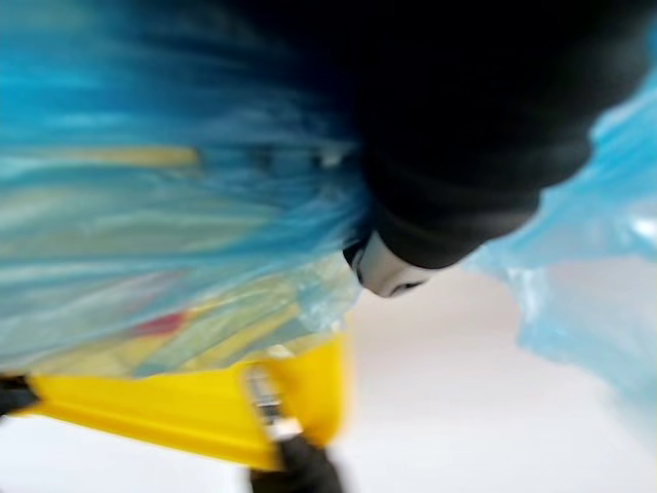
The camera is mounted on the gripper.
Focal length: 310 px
**point <129, 271> further than 20 cm from cam
(A) Yes
(B) No**
B

**point <41, 176> further than 10 cm from cam
(A) Yes
(B) No**
B

**point <220, 44> further than 2.9 cm from cam
(A) Yes
(B) No**
A

**point <286, 100> further than 10 cm from cam
(A) Yes
(B) No**
B

**point <61, 202> further than 20 cm from cam
(A) No
(B) Yes**
A

**point <471, 209> further than 8.3 cm from cam
(A) No
(B) Yes**
A

**Along the viewing direction, how far away is point <554, 142>?
(A) 5.1 cm
(B) 3.4 cm
(C) 2.3 cm
(D) 7.6 cm**
A

